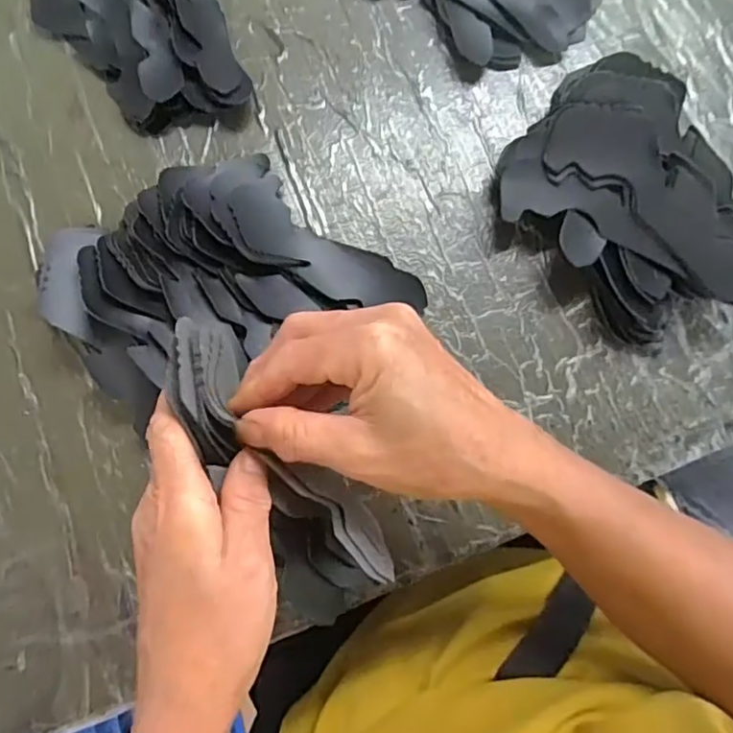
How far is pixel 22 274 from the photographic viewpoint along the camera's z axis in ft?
1.281

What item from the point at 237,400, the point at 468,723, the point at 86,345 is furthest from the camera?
the point at 86,345

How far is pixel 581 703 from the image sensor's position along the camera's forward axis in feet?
0.988

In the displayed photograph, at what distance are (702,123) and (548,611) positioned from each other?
1.091 feet

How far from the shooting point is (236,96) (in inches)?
15.52

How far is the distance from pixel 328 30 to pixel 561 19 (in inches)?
6.40

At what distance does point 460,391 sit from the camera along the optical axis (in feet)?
0.828

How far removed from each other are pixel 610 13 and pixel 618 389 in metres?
0.264

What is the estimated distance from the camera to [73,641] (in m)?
0.362

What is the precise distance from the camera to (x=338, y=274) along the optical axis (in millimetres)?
386

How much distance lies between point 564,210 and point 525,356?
0.093 metres

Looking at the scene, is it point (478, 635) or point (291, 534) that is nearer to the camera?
point (291, 534)

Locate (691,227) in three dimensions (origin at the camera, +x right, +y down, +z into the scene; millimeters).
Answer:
(189, -82, 367)

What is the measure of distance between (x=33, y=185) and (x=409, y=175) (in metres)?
0.258

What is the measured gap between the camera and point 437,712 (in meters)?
0.329

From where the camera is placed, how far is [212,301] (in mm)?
368

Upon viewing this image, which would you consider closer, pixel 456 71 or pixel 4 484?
pixel 4 484

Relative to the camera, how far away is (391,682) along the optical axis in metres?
0.376

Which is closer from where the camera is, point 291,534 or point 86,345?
point 291,534

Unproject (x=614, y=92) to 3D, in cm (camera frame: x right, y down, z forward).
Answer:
(15.0, -16.7, 37.0)

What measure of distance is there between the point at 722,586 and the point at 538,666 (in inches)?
4.64

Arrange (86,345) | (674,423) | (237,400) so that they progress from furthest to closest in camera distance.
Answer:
1. (674,423)
2. (86,345)
3. (237,400)

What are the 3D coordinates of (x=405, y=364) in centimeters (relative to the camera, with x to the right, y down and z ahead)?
(1.5, -0.2, 24.2)
